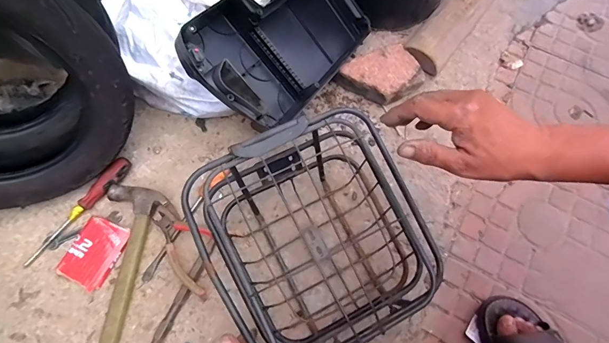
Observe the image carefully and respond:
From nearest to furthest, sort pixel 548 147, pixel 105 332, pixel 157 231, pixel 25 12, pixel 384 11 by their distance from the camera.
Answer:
pixel 548 147
pixel 25 12
pixel 105 332
pixel 157 231
pixel 384 11

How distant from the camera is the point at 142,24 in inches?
24.94

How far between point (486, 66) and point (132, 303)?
34.67 inches

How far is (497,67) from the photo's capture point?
81.4cm

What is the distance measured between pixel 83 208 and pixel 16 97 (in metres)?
0.255

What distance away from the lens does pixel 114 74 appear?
0.537 m

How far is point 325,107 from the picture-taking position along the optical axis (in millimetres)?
741

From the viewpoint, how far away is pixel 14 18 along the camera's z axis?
1.448 ft

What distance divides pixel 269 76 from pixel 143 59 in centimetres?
22.2

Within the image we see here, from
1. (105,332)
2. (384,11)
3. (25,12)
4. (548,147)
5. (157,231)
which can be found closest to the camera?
(548,147)

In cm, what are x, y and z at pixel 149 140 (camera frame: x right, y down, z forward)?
(-29.7, -6.0, 70.2)

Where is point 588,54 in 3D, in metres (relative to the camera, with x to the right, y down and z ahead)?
(0.727, -0.298, 0.846)

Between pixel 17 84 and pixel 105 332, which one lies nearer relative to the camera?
pixel 105 332

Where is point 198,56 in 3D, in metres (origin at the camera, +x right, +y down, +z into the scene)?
(-0.161, -0.178, 0.554)

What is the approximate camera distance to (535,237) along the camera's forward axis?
2.195ft

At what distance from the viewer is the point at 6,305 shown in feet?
1.940

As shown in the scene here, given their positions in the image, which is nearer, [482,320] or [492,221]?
[482,320]

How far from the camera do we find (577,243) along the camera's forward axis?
0.663 meters

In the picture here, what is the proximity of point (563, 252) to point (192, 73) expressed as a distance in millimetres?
759

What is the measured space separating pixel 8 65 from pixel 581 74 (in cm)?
129.3

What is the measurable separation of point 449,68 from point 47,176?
0.802 metres

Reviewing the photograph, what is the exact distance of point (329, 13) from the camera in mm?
762

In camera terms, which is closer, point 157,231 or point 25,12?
point 25,12
